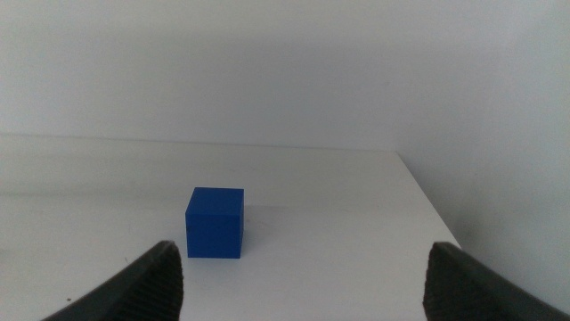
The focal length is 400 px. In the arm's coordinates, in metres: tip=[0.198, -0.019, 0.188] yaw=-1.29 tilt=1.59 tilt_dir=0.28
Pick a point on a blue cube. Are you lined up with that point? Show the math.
Blue cube: at (215, 210)
Where the gripper would land, going straight down: below the image
Offset right in the image: about -0.070 m
Offset up in the image: about 0.238 m
Image right, in the arm's axes = (cos(yaw), sin(yaw)) = (cos(-1.29), sin(-1.29)) = (0.277, -0.961)
Image up, in the arm's axes = (-sin(yaw), cos(yaw)) = (0.961, 0.277)
Move = offset right * image right + offset up * image up = -0.070 * (0.277, -0.961) + 0.238 * (0.961, 0.277) = (0.209, 0.133) m
New position = tip + move = (0.198, -0.019) + (0.209, 0.133) = (0.407, 0.114) m
Length of the move = sqrt(0.209^2 + 0.133^2) = 0.248 m
Lined up (within 0.02 m)? 0.248 >= 0.02, so no
